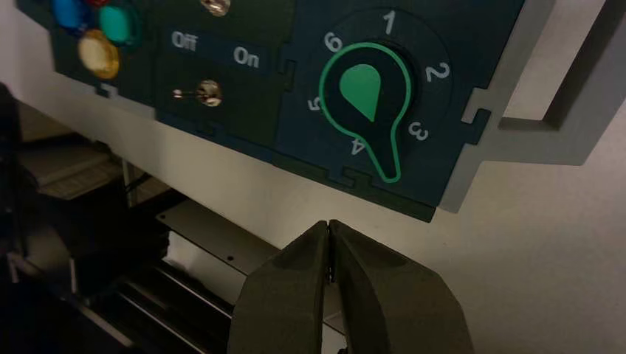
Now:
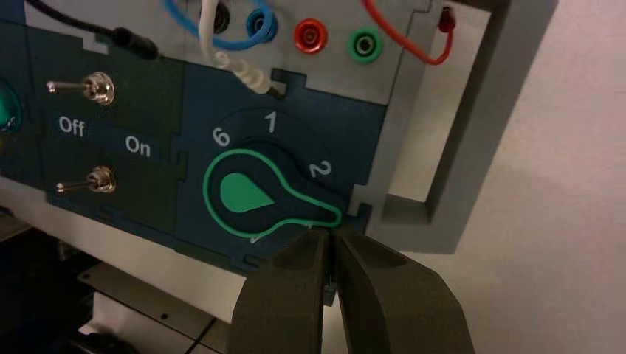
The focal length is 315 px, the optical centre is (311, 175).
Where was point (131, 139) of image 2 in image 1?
[241, 50]
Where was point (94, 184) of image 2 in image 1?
[203, 96]
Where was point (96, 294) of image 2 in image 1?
[171, 233]
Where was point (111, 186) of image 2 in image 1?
[217, 100]
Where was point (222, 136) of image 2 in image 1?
[334, 41]
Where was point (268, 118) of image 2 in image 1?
[386, 18]
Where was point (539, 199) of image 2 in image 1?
out of view
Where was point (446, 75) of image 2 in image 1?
out of view
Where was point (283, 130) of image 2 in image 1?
[400, 31]
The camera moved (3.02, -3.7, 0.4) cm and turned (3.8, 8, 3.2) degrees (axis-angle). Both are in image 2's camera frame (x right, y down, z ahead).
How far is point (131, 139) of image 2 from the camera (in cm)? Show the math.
In image 1: (241, 50)
Lens distortion: small
With the camera's turn undone = (241, 50) rotated by (-3.8, -8, -3.2) degrees = (189, 74)
Parallax in y = 74 - 139 = -65 px
Pixels from centre = 74 - 175 = -101 px
Depth = (focal length × move down - pixels from centre × move ahead) / parallax = (315 × (-3.7) - (-101) × 0.4) / (-65) = (-1165.5 - (-40.4)) / (-65) = -1125.1 / (-65) = 17.3 cm
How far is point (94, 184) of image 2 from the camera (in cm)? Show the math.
In image 1: (203, 96)
Lens distortion: small
With the camera's turn undone = (203, 96) rotated by (-3.8, -8, -3.2) degrees = (149, 121)
Parallax in y = 121 - 184 = -63 px
Pixels from centre = 121 - 175 = -54 px
Depth = (focal length × move down - pixels from centre × move ahead) / parallax = (315 × (-3.7) - (-54) × 0.4) / (-63) = (-1165.5 - (-21.6)) / (-63) = -1143.9 / (-63) = 18.2 cm
